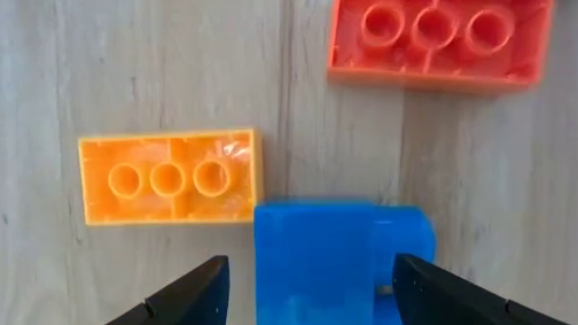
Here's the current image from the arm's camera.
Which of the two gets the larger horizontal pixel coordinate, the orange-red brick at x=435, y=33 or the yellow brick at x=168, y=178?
the orange-red brick
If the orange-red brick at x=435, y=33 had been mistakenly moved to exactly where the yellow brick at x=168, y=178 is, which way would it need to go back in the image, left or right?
right
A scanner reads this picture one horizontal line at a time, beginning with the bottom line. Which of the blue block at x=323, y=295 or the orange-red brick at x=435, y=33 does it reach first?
the blue block
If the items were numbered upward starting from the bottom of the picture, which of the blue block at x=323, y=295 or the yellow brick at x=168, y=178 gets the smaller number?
the blue block
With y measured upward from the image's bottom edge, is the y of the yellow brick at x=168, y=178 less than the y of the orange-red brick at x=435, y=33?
yes
